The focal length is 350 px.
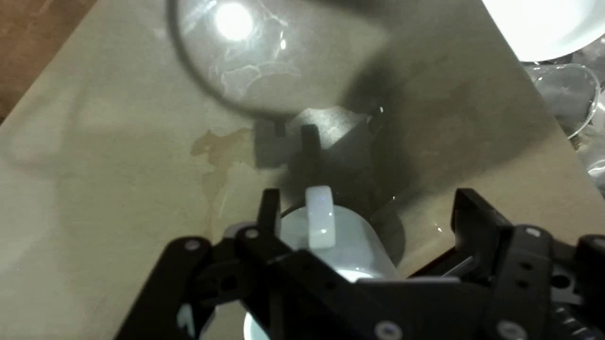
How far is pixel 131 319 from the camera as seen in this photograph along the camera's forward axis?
80mm

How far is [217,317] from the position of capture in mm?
281

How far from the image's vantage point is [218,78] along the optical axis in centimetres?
19.4

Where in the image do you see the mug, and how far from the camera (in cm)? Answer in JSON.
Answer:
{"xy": [349, 235], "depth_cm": 19.1}

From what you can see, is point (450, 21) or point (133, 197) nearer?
point (450, 21)

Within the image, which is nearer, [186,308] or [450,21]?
[186,308]

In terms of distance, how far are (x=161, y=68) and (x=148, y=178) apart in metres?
0.071

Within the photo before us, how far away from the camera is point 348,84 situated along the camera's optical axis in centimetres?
19.7

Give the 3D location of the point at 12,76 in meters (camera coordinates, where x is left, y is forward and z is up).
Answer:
(0.919, 1.094, 0.298)

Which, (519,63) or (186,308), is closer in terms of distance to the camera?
(186,308)

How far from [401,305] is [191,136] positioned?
0.535 ft

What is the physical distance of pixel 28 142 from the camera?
207 millimetres

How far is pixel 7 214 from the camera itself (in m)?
0.229

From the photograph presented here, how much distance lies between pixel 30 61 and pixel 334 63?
126.6 centimetres

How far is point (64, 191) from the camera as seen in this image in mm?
223

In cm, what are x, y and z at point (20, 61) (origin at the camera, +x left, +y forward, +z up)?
(87.8, 107.4, 33.9)

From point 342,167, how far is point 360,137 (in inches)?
0.90

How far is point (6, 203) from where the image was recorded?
0.740ft
